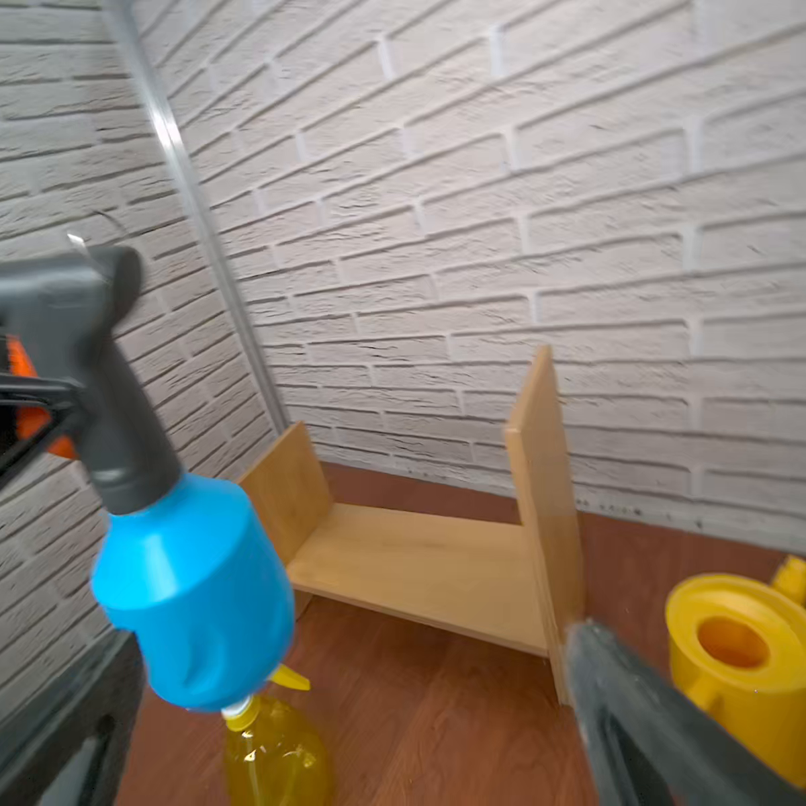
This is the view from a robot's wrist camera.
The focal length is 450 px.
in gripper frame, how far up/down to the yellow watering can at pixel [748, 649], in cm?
down 23.0cm
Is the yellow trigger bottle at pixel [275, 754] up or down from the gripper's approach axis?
down
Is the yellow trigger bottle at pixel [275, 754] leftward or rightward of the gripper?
left
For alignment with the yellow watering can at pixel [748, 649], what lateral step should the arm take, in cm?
right 29.9cm
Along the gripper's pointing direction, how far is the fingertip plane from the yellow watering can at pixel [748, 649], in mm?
170mm
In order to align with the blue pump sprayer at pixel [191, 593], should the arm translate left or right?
left
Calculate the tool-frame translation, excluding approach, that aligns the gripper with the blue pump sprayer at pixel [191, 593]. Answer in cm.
left 8.9cm / down 10.3cm
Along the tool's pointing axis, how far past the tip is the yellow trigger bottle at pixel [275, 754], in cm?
16.9cm
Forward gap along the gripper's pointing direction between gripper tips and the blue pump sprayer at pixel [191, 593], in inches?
4.1in
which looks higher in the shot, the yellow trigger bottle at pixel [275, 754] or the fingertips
the fingertips
